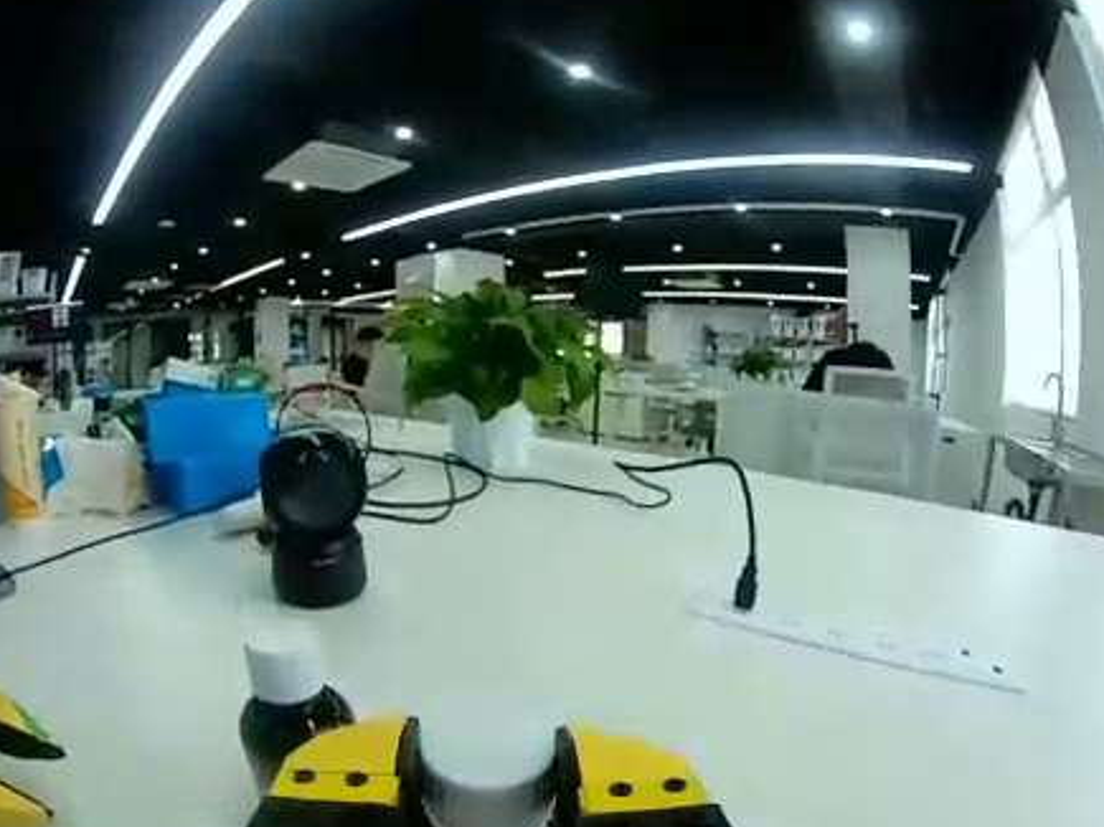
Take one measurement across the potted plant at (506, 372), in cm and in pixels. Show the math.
Actual size ≈ 26.4 cm
Edge pixels: (428, 297), (549, 413)
Size in the image = √((549 - 428)² + (413 - 297)²) = 168 px
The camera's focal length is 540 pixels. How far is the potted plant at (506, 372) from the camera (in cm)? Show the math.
Depth = focal length × actual size / size in the image = 540 × 26.4 / 168 = 84.9 cm
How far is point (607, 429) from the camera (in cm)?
445.7
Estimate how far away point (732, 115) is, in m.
2.826
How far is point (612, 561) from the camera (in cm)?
51.2
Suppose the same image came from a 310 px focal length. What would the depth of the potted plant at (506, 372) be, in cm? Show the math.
Depth = focal length × actual size / size in the image = 310 × 26.4 / 168 = 48.7 cm
